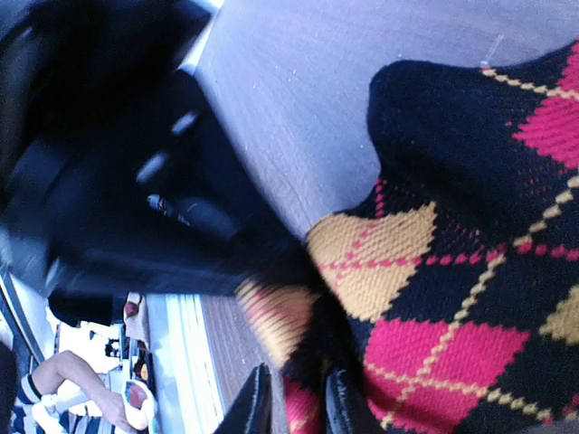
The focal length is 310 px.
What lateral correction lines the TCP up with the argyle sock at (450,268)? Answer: Right by 3.5 centimeters.
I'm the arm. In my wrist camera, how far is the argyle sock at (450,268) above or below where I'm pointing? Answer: Up by 5.0 centimeters.
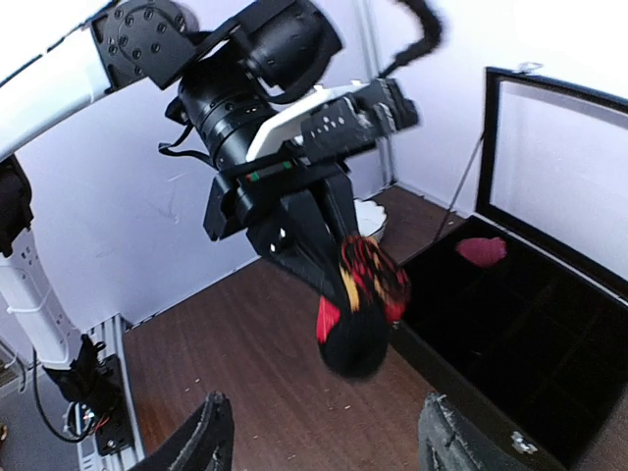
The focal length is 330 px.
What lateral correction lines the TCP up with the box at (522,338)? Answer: Right by 25.4 centimeters.
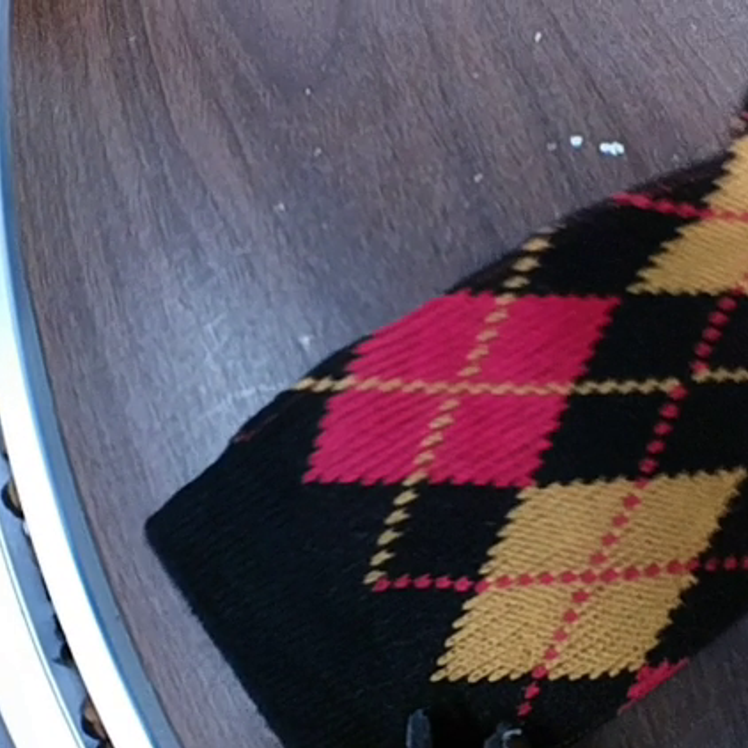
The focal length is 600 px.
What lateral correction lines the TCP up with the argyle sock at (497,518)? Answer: Right by 0.6 centimeters.
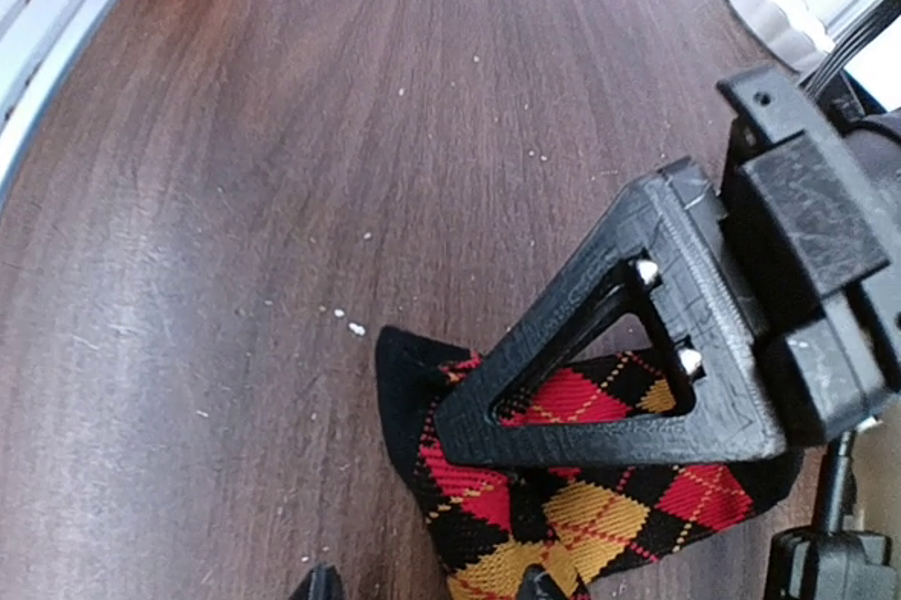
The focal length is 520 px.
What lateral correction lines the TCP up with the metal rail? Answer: Left by 16.4 centimeters.
